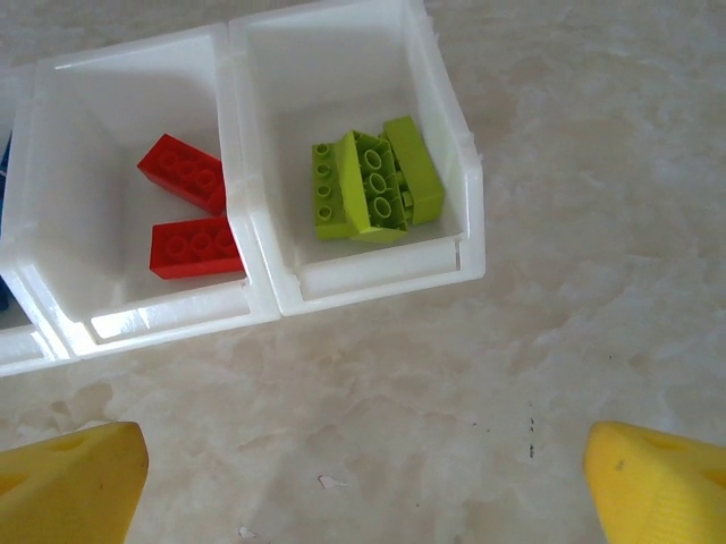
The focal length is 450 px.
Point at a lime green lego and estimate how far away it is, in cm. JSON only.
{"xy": [422, 189], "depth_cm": 27.3}
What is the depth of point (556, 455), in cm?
24.5
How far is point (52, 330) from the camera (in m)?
0.244
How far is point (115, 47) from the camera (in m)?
0.274
